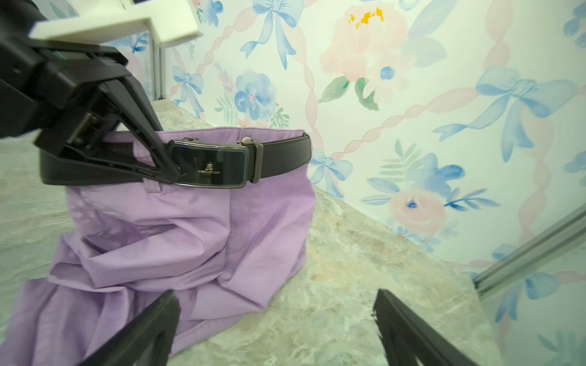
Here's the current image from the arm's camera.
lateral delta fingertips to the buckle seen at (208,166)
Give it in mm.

67 left

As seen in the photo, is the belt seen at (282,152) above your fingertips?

yes

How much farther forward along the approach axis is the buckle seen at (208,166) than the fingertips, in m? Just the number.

0.110

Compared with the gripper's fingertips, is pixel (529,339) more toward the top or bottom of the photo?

bottom

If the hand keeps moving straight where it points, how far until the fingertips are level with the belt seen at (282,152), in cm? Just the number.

15.1

